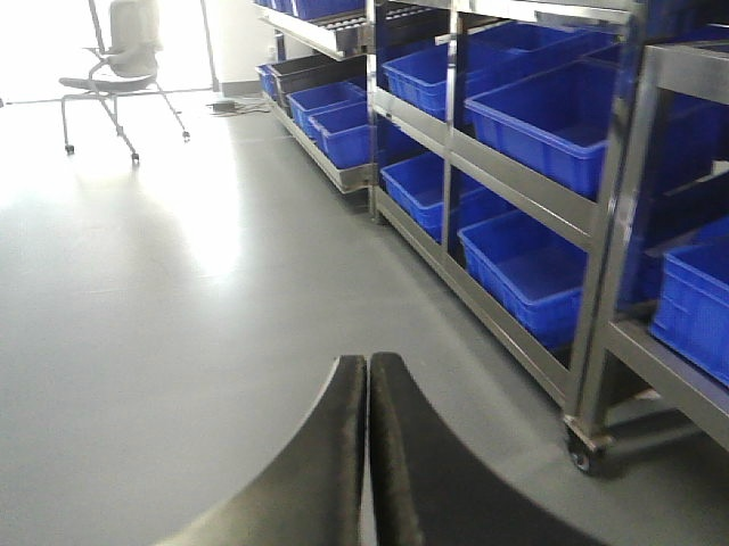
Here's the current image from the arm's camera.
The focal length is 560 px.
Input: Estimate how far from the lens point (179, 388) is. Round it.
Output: approximately 60 in
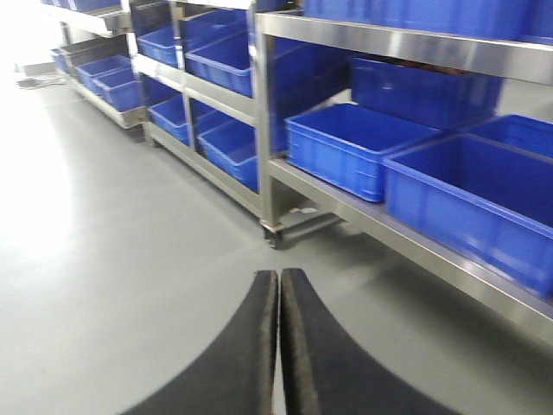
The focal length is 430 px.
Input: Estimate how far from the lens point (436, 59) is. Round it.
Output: approximately 34 in
